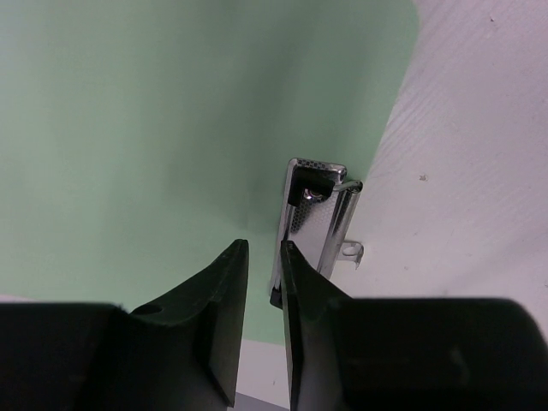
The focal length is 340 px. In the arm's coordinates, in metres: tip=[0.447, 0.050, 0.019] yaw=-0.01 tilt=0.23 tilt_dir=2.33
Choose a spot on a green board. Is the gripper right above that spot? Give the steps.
Green board: pixel (157, 117)
Going straight down, the gripper lands at: (268, 223)
Gap right in the picture ≈ -0.042 m
Gap up in the picture ≈ 0.054 m
Picture right, in the arm's axes = (cos(yaw), sin(yaw)) = (cos(-0.01), sin(-0.01)) = (1.000, -0.010)
Picture up, in the arm's axes = (-sin(yaw), cos(yaw)) = (0.010, 1.000)
Move = gap right × picture right + gap up × picture up = -0.042 × (1.000, -0.010) + 0.054 × (0.010, 1.000) = (-0.041, 0.054) m
New position = tip + move = (0.447, 0.050) + (-0.041, 0.054) = (0.406, 0.104) m
Length of the move = √((-0.041)² + 0.054²) = 0.068 m
Lined up (within 0.02 m)? 0.068 ≥ 0.02, so no
